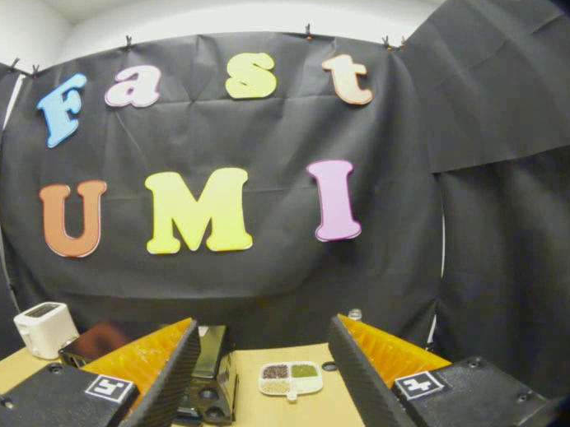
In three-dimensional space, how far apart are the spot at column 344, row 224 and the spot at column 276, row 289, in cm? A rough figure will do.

about 34 centimetres

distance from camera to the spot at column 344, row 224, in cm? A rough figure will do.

about 89 centimetres

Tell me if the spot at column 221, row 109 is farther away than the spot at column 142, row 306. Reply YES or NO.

YES

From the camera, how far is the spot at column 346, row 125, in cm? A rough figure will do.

about 94 centimetres

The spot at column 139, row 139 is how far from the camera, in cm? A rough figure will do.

about 79 centimetres

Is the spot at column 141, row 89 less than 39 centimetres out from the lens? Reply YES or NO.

NO

